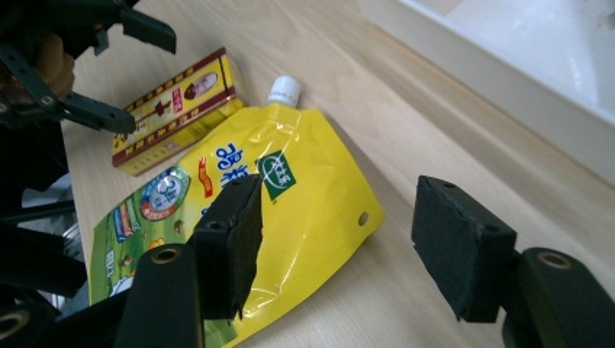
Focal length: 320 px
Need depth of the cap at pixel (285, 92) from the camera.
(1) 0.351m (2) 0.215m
(2) 0.215m
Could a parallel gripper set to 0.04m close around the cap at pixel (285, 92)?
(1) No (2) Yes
(2) Yes
